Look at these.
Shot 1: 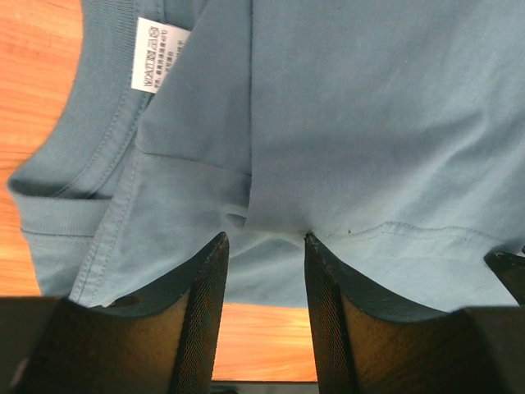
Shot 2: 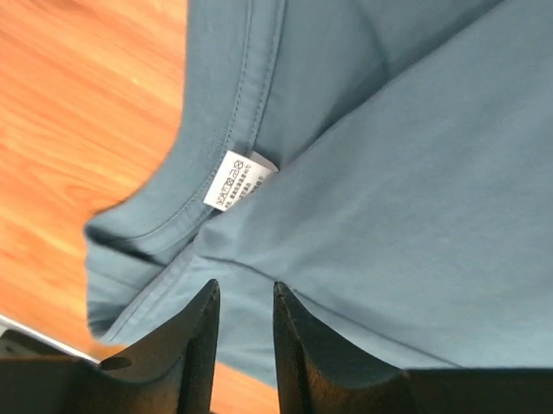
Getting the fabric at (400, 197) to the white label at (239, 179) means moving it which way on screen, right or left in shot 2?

left

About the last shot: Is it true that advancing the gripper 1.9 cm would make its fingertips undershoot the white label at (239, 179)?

yes

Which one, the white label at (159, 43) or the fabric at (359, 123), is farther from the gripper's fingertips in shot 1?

the white label

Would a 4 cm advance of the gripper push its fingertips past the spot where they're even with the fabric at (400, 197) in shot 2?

yes

